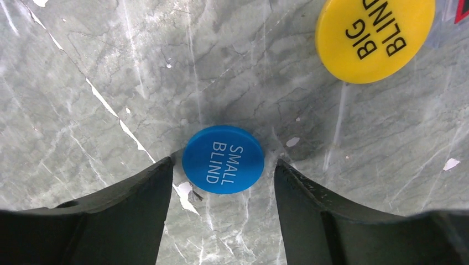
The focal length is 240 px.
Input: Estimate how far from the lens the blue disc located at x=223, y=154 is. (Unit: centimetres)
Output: 14.1
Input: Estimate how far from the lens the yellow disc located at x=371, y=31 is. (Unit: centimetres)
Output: 10.6
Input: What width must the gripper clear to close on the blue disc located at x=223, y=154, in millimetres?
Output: 49
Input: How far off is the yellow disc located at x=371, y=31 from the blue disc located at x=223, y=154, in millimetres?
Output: 96
